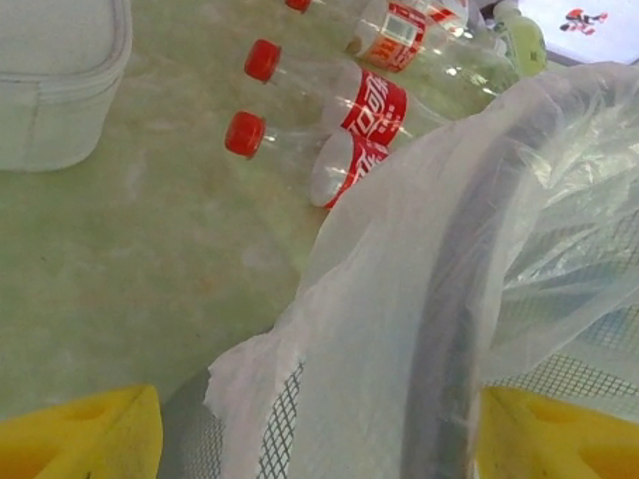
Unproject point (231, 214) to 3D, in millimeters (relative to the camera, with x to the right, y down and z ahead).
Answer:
(-64, -19, 400)

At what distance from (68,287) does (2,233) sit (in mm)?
48

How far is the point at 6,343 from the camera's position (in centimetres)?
29.8

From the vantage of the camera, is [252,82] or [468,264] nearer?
[468,264]

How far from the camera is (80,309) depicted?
324mm

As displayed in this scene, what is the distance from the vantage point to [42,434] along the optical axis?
7.2cm

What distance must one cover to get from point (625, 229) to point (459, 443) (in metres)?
0.128

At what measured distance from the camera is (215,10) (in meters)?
0.462

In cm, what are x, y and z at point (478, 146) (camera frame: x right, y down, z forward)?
(3.4, -2.0, 11.8)

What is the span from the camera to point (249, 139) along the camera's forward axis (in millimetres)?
388

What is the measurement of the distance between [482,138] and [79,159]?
29.8 centimetres

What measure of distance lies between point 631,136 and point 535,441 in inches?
4.48

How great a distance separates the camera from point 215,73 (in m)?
0.437

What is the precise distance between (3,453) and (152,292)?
0.940 feet

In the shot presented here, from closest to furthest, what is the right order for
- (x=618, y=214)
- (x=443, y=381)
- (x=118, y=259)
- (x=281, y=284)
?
(x=443, y=381)
(x=618, y=214)
(x=118, y=259)
(x=281, y=284)

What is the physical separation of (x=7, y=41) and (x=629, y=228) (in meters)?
0.284

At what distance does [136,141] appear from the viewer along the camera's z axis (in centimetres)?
38.0

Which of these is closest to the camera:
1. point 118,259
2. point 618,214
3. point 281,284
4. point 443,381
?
point 443,381

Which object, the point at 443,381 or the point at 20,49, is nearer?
the point at 443,381

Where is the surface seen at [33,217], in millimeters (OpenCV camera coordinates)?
(-172, -14, 327)

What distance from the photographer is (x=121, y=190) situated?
0.362 m

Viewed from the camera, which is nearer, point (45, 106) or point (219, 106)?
point (45, 106)

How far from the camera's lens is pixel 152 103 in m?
0.397
